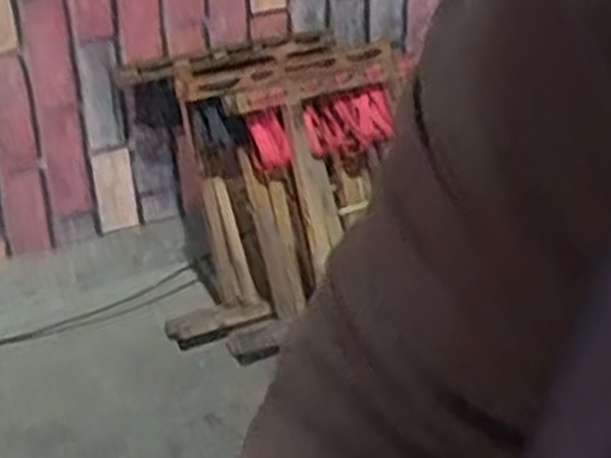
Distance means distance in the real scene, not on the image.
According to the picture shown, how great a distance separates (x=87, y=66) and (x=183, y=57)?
120 mm

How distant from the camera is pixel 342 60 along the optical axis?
3.995 feet

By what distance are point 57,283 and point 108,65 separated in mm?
337

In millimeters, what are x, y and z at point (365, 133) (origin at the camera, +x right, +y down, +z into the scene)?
(73, -117, 1198)

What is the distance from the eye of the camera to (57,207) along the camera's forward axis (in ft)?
4.169

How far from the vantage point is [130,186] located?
130.1 cm

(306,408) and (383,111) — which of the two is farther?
(383,111)

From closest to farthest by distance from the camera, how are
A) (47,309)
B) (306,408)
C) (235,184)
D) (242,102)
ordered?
(306,408)
(242,102)
(235,184)
(47,309)

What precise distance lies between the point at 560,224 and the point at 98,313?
1131mm

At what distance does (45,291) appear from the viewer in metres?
1.367

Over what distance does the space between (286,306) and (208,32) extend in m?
0.356

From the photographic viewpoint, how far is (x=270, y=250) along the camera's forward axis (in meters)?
1.227

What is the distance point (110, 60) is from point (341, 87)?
0.288 m

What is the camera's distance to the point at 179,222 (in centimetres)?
143.3

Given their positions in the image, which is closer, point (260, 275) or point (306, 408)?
point (306, 408)

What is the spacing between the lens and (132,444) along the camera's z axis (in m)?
1.138

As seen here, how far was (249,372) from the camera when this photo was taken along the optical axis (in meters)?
1.204

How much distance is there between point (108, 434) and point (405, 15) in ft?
2.181

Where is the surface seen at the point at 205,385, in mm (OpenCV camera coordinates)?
(-121, 188, 1198)

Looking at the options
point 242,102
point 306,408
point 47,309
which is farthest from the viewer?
point 47,309

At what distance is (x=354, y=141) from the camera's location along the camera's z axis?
1190mm

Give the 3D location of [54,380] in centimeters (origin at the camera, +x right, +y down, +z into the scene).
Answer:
(-31.0, 18.6, 121.9)

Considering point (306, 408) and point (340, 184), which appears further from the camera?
point (340, 184)
